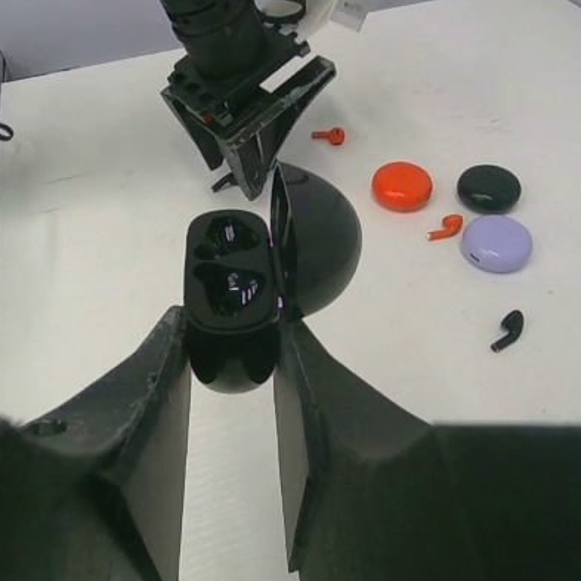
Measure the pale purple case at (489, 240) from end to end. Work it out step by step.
Real size ≈ 4.7 cm
Endpoints: (465, 233), (529, 254)
Size in pixels = √((529 − 465)² + (254 − 233)²) = 67 px
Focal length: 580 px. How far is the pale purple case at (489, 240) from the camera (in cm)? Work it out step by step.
Depth = focal length × real size ÷ size in pixels = 580 × 4.7 ÷ 67 = 40.7 cm
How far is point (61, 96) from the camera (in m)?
0.634
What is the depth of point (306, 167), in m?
0.521
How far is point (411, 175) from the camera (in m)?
0.476
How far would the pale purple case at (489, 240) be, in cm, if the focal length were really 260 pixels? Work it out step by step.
Depth = focal length × real size ÷ size in pixels = 260 × 4.7 ÷ 67 = 18.2 cm
